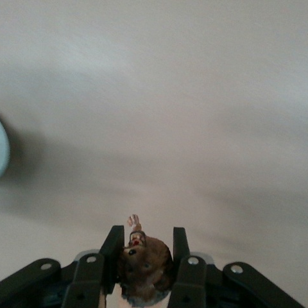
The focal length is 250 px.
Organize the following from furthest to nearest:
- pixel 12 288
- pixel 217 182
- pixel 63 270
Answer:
pixel 217 182 → pixel 63 270 → pixel 12 288

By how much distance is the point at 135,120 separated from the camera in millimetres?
289

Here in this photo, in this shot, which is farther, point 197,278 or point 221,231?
point 221,231

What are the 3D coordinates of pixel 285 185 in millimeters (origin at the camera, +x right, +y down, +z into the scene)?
(146, 35, 270)

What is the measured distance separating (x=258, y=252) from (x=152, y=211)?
0.452 feet

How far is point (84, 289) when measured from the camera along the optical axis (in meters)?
0.09

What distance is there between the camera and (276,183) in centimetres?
27.2

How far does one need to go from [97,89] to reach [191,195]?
0.17 metres

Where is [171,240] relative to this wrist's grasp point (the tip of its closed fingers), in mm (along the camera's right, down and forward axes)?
(26, 47, 152)

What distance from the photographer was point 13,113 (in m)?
0.32

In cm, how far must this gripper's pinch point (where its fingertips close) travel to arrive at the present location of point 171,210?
14.4

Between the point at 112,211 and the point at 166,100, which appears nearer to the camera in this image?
the point at 166,100

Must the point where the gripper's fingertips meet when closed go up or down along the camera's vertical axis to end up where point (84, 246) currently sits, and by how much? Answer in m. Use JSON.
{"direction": "down", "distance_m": 0.063}

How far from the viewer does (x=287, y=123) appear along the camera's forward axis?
255 mm

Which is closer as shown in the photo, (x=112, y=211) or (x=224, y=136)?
(x=224, y=136)

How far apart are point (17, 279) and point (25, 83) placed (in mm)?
263

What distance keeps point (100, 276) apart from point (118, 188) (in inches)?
8.25

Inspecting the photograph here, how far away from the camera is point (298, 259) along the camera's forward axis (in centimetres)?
28.7

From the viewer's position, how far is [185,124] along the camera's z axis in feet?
0.91

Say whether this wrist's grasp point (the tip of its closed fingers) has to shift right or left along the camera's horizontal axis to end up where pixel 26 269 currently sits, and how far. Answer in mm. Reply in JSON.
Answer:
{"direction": "left", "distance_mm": 53}

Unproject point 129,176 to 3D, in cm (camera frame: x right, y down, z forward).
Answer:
(-2.9, 2.8, 30.6)

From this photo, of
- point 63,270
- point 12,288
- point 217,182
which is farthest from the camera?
point 217,182

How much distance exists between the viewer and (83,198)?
0.33m

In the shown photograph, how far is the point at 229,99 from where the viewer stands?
0.26 meters

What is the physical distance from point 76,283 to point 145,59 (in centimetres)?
23.3

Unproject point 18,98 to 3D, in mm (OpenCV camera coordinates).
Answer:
(-166, -68, 312)

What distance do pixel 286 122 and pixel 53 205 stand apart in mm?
305
